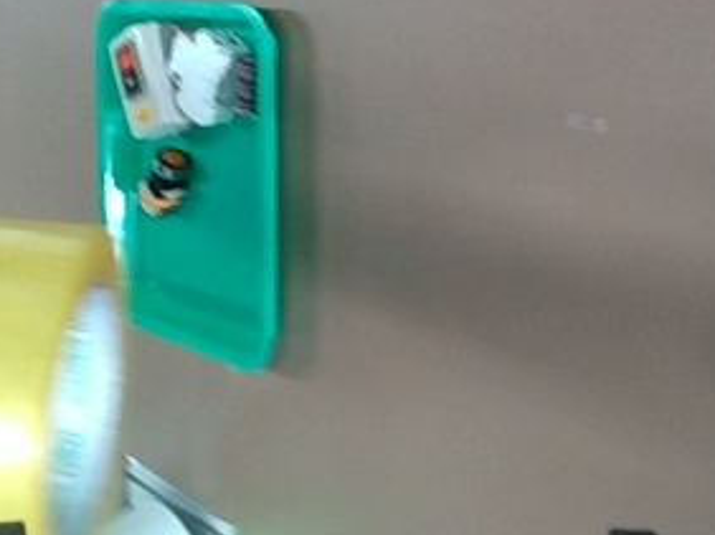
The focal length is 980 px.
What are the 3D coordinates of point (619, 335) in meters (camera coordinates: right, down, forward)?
(0.182, 0.047, 0.678)

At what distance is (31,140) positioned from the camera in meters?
1.183

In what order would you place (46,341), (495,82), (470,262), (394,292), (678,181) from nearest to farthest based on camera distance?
(46,341) < (678,181) < (495,82) < (470,262) < (394,292)

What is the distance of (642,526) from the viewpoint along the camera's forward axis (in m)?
0.697

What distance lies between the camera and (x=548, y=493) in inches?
29.45

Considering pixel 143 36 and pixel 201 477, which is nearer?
pixel 143 36

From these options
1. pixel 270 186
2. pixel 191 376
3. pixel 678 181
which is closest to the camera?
pixel 678 181

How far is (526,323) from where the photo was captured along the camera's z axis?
28.79 inches

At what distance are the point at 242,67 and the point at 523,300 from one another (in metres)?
0.323

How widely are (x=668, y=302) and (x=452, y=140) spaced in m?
0.204

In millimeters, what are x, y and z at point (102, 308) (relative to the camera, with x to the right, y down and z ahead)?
(-73, 11, 285)

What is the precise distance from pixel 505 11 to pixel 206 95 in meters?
0.309

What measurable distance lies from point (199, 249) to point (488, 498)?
373 mm

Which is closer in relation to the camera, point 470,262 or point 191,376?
point 470,262

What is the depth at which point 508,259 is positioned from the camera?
2.398 ft

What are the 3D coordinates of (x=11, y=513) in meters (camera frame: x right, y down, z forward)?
(-0.082, 0.058, 0.239)

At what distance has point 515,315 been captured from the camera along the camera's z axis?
2.414ft

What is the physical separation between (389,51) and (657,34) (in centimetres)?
23.0

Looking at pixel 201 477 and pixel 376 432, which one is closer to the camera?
pixel 376 432

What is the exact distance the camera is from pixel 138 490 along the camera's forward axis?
3.795 feet

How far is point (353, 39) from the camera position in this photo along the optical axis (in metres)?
0.792

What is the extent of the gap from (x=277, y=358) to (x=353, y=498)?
14.6 centimetres

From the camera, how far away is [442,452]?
32.10 inches
